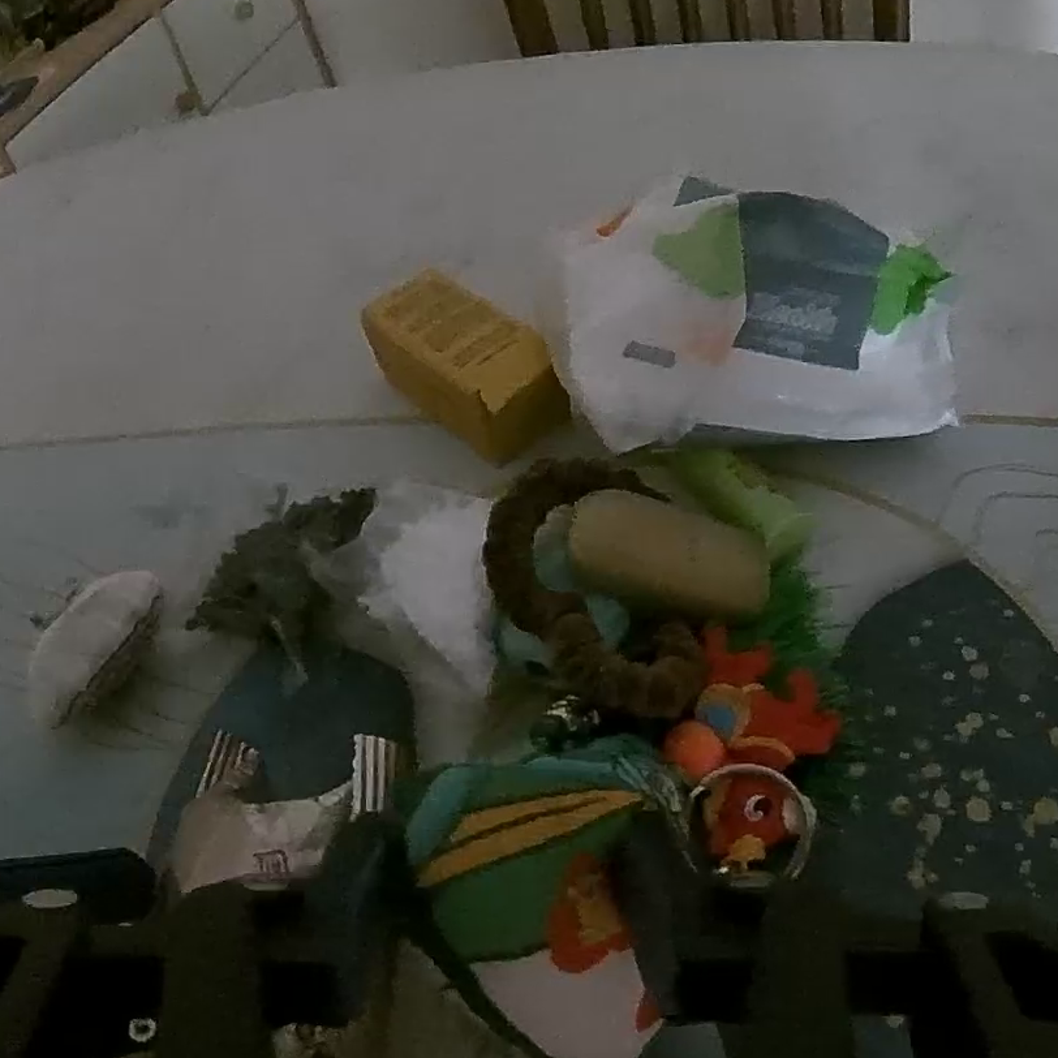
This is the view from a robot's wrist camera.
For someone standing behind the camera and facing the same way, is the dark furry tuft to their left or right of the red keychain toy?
left

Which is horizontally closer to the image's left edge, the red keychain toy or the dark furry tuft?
the dark furry tuft

